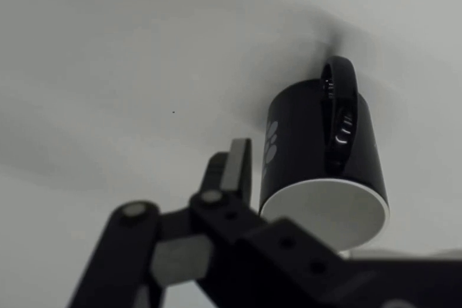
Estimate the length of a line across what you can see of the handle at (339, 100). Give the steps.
Actual size ≈ 7.0 cm
Endpoints: (338, 56), (341, 168)
Apparent size = √((341 − 338)² + (168 − 56)²) = 112 px
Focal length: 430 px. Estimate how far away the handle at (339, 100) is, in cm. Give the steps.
Depth = focal length × actual size ÷ apparent size = 430 × 7.0 ÷ 112 = 26.9 cm
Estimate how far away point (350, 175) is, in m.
0.256
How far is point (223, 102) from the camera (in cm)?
35.0
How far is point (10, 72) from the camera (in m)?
0.334
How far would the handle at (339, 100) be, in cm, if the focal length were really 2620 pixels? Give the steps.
Depth = focal length × actual size ÷ apparent size = 2620 × 7.0 ÷ 112 = 163.8 cm
